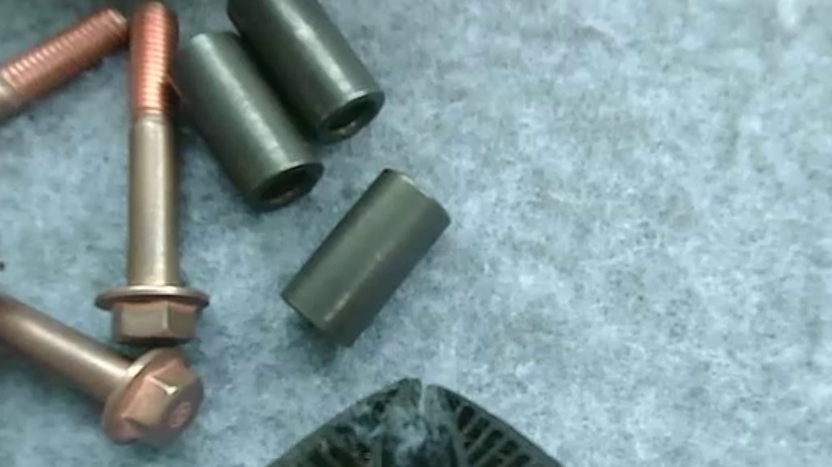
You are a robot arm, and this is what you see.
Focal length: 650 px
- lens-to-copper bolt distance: 0.13 m
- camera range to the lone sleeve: 0.12 m
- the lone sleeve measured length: 0.03 m
